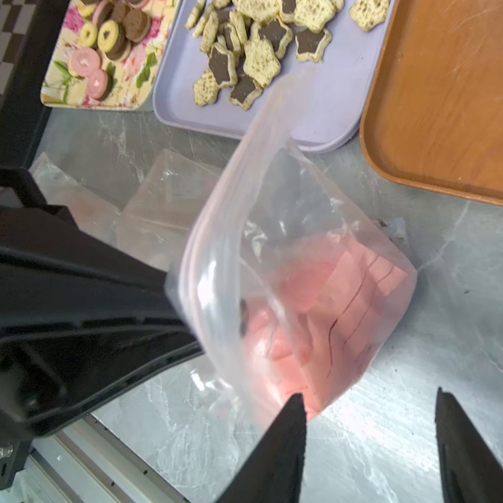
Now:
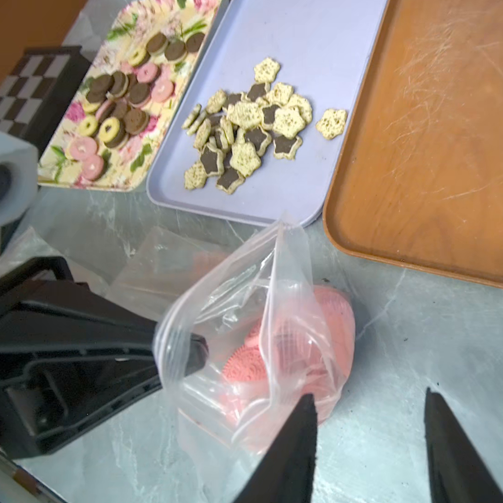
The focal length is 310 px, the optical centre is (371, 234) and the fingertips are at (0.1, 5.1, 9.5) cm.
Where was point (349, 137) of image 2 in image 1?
[394, 26]
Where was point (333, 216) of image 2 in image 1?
[373, 134]
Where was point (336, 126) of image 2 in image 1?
[376, 10]
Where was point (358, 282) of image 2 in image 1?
[405, 218]
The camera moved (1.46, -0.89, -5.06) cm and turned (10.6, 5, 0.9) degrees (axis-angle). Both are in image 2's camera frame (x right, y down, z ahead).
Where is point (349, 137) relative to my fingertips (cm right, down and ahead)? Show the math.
Match in image 1: (394, 26)
Lens distortion: small
Corrected for the turn = (394, 26) rotated by (-10.6, -5, -0.9) degrees = (363, 101)
Shift in y = 101 - 137 = -36 px
Pixels from centre = 101 - 234 = -133 px
Depth = (focal length * move down - pixels from centre * move ahead) / shift = (310 * (-0.89) - (-133) * (-5.06)) / (-36) = (-275.9 - 672.98) / (-36) = -948.88 / (-36) = 26.4 cm
Right of the camera: about -1.8 cm
Down from the camera: about -7.6 cm
From the fingertips = (right, down, depth) - fingertips = (-1.8, -7.6, 26.4) - (0.1, 5.1, 9.5) = (-1.9, -12.7, 16.9) cm
Between the fingers? no
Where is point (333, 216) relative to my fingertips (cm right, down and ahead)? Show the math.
Match in image 1: (373, 134)
Lens distortion: small, but non-square pixels can throw off triangulation
Depth: about 26.0 cm
Right of the camera = (x - centre x) * depth / focal length = (333 - 371) * 26.0 / 310 = -3.2 cm
Down from the camera = (y - centre y) * depth / focal length = (216 - 234) * 26.0 / 310 = -1.5 cm
From the fingertips = (right, down, depth) - fingertips = (-3.2, -1.5, 26.0) - (0.1, 5.1, 9.5) = (-3.3, -6.6, 16.5) cm
Between the fingers? no
